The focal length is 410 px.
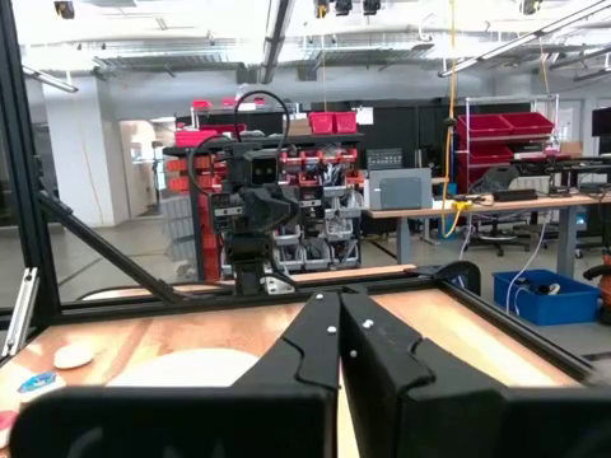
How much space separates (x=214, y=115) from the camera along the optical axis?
346.7 centimetres

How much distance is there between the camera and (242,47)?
4562mm

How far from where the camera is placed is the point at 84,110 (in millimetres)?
4662

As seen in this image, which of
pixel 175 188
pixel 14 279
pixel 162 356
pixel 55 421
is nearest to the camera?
pixel 55 421

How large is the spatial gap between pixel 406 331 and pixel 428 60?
5362 mm

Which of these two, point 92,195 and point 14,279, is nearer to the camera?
point 14,279

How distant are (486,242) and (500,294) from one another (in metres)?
1.177

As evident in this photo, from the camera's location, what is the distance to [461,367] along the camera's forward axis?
0.062 meters

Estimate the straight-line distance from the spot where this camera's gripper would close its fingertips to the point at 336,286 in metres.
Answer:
0.683

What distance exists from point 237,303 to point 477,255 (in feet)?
10.820

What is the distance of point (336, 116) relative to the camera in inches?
88.19

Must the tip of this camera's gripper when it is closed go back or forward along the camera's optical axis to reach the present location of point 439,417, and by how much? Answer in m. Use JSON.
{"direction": "back", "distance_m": 0.063}

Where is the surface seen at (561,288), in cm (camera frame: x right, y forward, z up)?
(155.6, 249.3, -36.0)

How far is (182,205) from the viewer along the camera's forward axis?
2.517 m

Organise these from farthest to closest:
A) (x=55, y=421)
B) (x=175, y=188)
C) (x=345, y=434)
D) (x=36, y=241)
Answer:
1. (x=175, y=188)
2. (x=36, y=241)
3. (x=345, y=434)
4. (x=55, y=421)

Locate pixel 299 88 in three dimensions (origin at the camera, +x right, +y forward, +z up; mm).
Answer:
(-70, 4808, 1649)

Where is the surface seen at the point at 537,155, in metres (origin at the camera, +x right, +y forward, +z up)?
(2.049, 3.632, 0.646)

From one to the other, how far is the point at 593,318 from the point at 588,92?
3.886 meters

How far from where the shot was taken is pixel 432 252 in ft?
11.717

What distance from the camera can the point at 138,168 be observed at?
16.094ft

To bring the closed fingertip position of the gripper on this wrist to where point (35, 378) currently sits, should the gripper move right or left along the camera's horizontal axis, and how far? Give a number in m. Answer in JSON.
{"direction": "left", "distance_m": 0.349}

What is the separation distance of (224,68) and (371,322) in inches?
202.71

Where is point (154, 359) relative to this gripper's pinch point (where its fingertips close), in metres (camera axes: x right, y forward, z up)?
(-0.220, 0.458, -0.164)

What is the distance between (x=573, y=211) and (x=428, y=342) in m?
3.113

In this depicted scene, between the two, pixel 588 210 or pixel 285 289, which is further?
pixel 588 210

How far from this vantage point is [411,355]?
6.5cm

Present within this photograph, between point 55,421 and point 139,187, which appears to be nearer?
point 55,421
